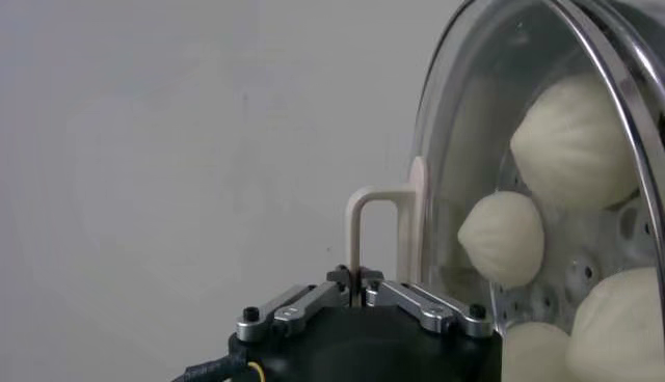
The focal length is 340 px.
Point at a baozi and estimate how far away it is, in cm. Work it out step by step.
Location: (500, 235)
Opposite edges: (483, 198), (529, 281)
Span in pixels = √((529 - 483)² + (281 - 198)²) = 95 px
Physical span ≈ 7.4 cm
Depth = focal length · physical span / span in pixels = 340 · 7.4 / 95 = 26.5 cm
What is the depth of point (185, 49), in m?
0.510
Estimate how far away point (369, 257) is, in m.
0.537
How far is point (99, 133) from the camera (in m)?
0.522
